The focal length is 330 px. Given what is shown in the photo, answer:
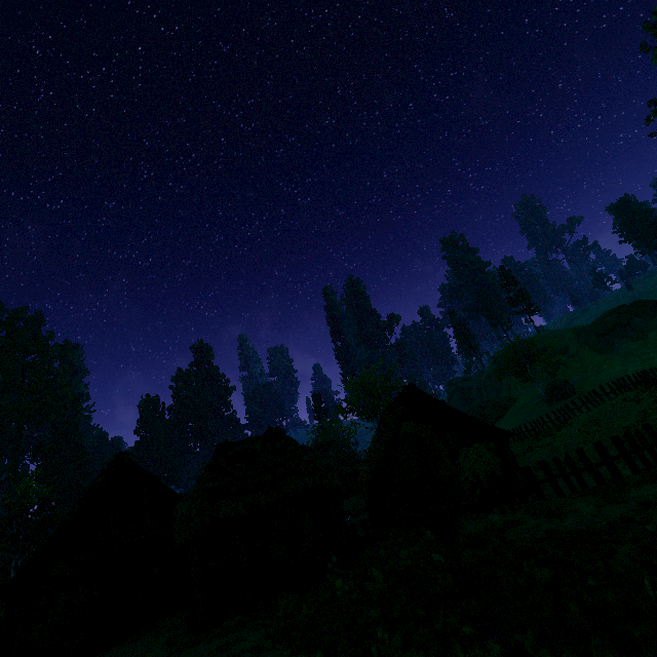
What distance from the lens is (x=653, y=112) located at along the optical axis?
1763 inches

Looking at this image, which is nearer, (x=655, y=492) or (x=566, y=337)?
(x=655, y=492)

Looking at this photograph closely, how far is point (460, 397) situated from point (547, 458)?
49.0 meters

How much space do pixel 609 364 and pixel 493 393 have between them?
2194cm

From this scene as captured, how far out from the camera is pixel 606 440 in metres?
22.1

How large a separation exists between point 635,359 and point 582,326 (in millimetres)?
14727

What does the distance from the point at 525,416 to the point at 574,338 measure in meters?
20.5

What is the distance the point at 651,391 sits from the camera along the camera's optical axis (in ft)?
68.0

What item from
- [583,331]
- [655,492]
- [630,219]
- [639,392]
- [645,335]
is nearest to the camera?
[655,492]

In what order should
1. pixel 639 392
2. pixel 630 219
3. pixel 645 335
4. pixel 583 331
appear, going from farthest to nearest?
1. pixel 630 219
2. pixel 583 331
3. pixel 645 335
4. pixel 639 392

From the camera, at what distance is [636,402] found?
2086 centimetres

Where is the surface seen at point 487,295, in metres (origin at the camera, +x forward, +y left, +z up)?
(79.69, -38.47, 8.09)

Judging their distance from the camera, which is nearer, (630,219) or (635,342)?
(635,342)

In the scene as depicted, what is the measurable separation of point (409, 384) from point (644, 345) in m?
47.9

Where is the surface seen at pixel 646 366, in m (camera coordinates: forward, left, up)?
(40.38, -39.05, -4.73)

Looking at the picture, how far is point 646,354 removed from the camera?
1772 inches

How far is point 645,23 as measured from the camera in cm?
4703

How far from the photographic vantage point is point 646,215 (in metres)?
71.1

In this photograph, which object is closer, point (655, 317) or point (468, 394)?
point (655, 317)

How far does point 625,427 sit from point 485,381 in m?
52.0

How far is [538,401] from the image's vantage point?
161 ft

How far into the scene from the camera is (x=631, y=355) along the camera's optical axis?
46.4 m

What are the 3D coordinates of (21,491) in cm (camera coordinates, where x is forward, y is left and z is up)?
(3728, 3489, -1847)
